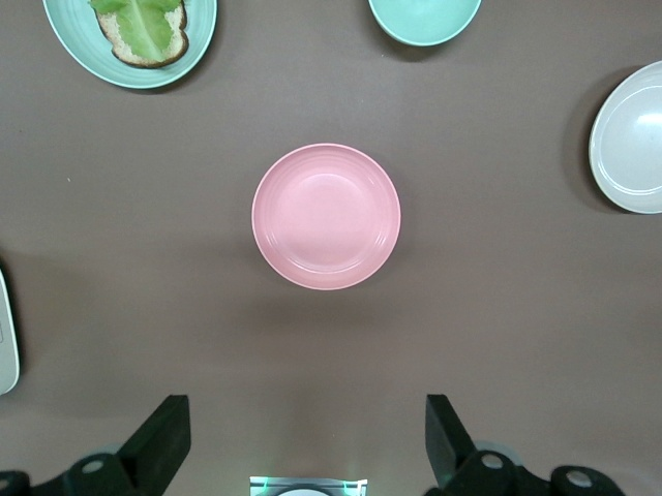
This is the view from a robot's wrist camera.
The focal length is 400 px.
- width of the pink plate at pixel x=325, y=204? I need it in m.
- 0.197 m.
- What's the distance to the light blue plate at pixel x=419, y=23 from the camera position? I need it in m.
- 0.487 m.
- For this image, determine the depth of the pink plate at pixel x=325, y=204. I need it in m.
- 0.551 m.
